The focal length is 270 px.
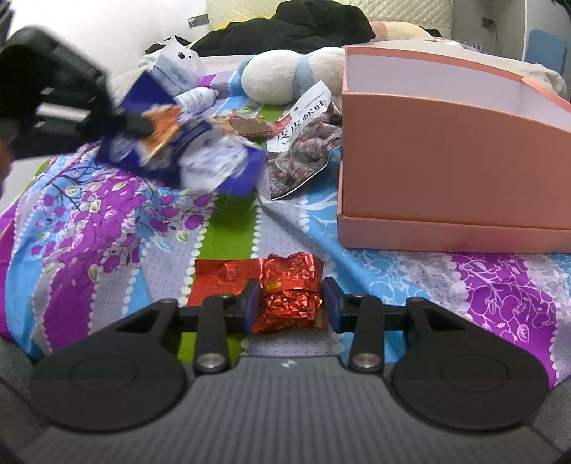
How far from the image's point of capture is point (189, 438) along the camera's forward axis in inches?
1.26

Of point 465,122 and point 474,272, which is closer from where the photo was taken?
point 465,122

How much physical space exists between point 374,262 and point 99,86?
0.230m

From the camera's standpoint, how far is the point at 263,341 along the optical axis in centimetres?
15.9

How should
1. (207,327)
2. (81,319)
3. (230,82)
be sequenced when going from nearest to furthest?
(207,327)
(81,319)
(230,82)

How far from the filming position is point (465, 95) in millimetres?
343

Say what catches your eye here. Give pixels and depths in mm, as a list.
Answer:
- crinkled red foil packet (287, 291): 141 mm

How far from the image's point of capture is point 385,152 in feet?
0.483

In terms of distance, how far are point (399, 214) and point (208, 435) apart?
0.174 metres

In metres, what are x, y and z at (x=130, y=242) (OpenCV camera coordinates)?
(-0.158, 0.021, 0.230)

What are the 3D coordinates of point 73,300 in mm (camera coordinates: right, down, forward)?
(-208, 77, 183)

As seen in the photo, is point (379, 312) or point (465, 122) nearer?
point (379, 312)

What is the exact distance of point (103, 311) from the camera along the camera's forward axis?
0.592ft

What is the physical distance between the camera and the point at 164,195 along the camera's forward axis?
291mm

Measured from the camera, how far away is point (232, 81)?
0.533m

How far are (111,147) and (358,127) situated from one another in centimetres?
18.4

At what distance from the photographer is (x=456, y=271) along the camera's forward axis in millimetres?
163

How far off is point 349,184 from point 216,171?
0.391 feet
